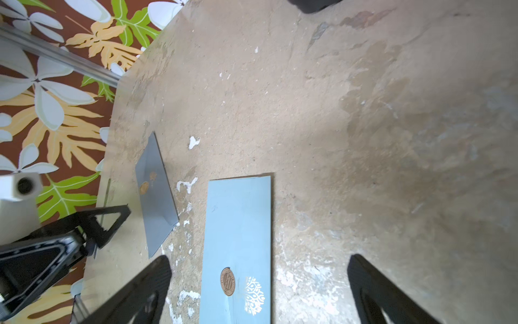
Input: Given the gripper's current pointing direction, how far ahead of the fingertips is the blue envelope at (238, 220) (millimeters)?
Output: 100 millimeters or so.
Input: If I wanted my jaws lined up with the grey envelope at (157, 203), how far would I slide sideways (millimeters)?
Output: My estimate is 195 millimeters to the left.
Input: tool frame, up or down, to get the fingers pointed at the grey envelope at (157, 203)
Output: In the gripper frame, the vertical direction toward the grey envelope at (157, 203) is down.
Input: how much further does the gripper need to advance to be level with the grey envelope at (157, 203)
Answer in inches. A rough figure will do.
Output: 8 inches.
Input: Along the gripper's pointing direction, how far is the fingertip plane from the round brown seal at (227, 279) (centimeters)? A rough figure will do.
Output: Around 7 centimeters forward.
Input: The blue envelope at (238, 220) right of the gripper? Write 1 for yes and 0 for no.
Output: 0
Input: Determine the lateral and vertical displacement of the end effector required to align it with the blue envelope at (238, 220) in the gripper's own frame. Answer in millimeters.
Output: It's 24 millimeters to the left and 66 millimeters down in the gripper's frame.
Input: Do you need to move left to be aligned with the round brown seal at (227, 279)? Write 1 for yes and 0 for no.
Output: 1
